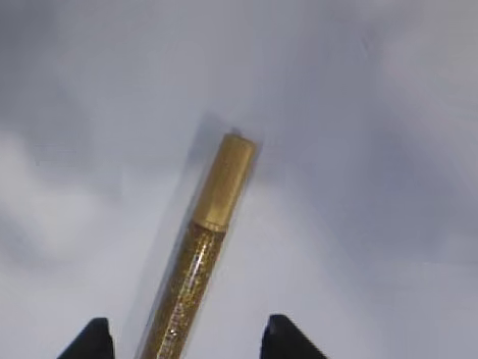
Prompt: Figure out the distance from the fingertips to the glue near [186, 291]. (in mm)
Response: 59

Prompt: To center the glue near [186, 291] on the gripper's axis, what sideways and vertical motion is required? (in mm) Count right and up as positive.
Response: (1, -23)

